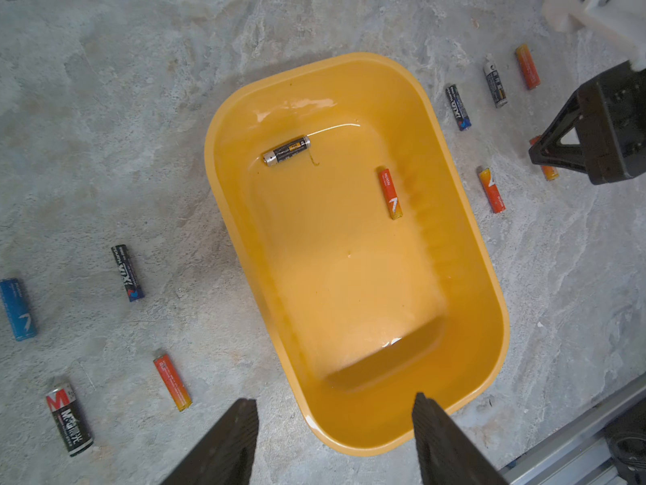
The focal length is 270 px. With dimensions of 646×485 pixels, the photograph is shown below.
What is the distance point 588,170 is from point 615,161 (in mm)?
21

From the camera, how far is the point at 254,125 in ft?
0.69

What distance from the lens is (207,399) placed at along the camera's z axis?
0.723 feet

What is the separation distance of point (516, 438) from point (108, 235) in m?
0.41

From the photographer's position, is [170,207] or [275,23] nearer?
[170,207]

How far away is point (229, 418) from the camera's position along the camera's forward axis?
80 millimetres

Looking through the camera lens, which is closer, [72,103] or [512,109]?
[72,103]

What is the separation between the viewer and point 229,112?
182 millimetres

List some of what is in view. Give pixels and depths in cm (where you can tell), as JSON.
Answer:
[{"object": "orange-red battery", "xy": [391, 193], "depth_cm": 24.5}, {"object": "blue battery", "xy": [16, 308]}, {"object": "black-and-gold battery", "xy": [287, 150], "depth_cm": 23.4}, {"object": "storage box", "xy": [493, 294], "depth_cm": 19.8}]

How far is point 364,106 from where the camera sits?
244 millimetres

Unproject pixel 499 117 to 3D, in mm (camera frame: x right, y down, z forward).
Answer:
(184, -121, 276)

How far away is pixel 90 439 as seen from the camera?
0.667ft

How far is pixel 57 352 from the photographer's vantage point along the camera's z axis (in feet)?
0.69

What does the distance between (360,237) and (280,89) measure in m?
0.12

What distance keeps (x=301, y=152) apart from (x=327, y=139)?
2.6 cm

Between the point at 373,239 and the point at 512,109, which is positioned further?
the point at 512,109

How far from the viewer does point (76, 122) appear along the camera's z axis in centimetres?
22.4

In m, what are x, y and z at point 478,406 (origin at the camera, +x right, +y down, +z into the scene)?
(0.151, 0.149, 0.249)
